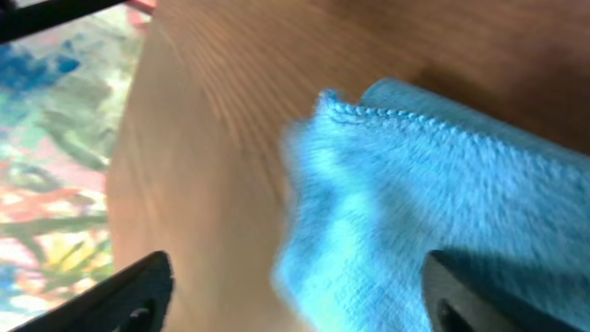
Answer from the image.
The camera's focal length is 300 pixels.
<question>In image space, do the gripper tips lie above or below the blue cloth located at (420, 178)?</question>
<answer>below</answer>
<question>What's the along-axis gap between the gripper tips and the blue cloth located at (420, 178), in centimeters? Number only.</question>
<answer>3.1</answer>
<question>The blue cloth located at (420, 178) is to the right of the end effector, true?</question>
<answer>yes</answer>
